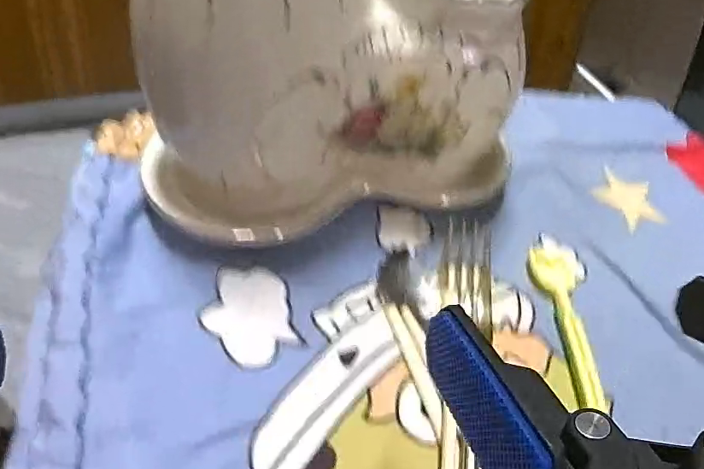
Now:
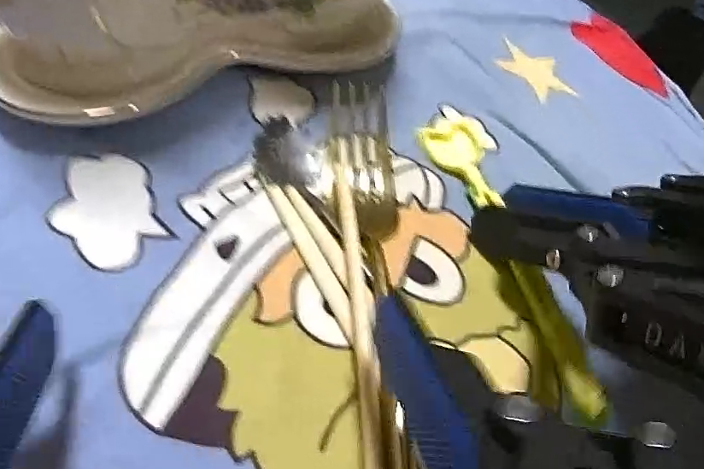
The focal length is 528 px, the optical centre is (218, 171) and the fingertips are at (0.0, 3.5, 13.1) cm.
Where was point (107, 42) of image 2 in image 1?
[263, 178]
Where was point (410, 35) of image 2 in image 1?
[519, 168]
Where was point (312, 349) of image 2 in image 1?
[407, 444]
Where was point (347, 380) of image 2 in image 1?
out of view
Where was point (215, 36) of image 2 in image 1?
[352, 174]
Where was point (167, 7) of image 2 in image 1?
[315, 152]
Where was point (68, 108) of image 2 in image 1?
[222, 227]
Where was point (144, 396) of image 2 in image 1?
out of view
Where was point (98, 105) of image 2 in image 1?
[248, 227]
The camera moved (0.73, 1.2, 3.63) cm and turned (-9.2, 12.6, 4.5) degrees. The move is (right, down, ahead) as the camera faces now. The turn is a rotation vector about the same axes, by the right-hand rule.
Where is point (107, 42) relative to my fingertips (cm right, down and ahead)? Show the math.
In image 1: (263, 178)
Lens distortion: too large to triangulate
Estimated depth: about 16.3 cm
Right of the camera: about -3.6 cm
Down from the camera: about -4.1 cm
Offset = (right, down, depth) - fingertips = (-3.6, -4.1, 16.3) - (0.0, 3.5, 13.1) = (-3.6, -7.6, 3.2) cm
Between the fingers? no
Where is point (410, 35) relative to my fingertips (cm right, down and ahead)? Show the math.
In image 1: (519, 168)
Lens distortion: too large to triangulate
Estimated depth: about 25.2 cm
Right of the camera: about 9.9 cm
Down from the camera: about -7.0 cm
Offset = (right, down, depth) - fingertips = (9.9, -7.0, 25.2) - (0.0, 3.5, 13.1) = (9.9, -10.5, 12.1) cm
Between the fingers? no
